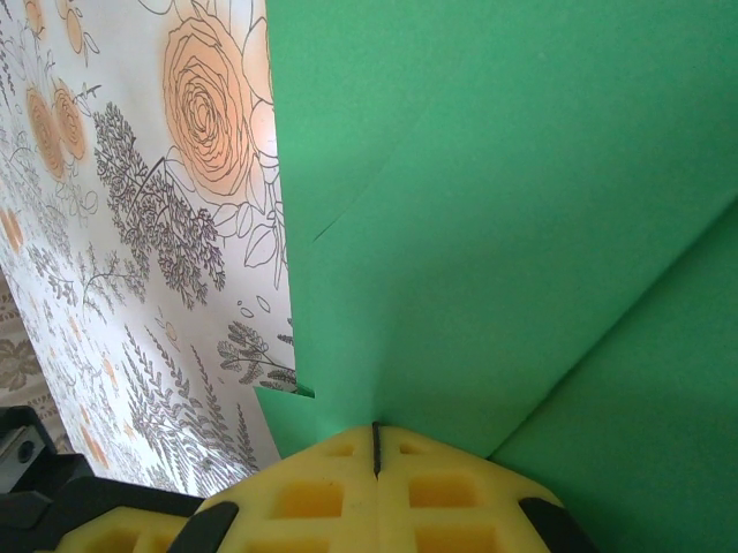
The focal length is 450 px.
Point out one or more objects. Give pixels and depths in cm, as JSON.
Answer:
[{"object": "paper", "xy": [486, 174], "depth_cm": 5.8}]

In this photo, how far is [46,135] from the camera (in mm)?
199

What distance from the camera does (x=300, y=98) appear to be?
0.08 metres

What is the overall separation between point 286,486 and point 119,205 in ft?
0.44

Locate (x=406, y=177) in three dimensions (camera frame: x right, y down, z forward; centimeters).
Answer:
(0.5, -1.5, 6.7)

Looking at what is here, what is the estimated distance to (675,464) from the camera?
0.05m

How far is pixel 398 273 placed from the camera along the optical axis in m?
0.07

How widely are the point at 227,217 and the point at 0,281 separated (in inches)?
23.51

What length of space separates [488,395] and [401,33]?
0.05m

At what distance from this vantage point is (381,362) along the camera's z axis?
0.274ft

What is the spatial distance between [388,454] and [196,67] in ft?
0.30

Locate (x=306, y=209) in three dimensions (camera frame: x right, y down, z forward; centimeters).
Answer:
(-1.3, -1.3, 8.7)

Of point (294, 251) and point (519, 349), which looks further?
point (294, 251)

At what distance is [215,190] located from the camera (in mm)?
111

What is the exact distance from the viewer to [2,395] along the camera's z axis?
0.56 m

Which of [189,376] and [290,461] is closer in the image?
[290,461]

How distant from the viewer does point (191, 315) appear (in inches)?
5.73

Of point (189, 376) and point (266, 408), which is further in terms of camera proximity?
point (189, 376)
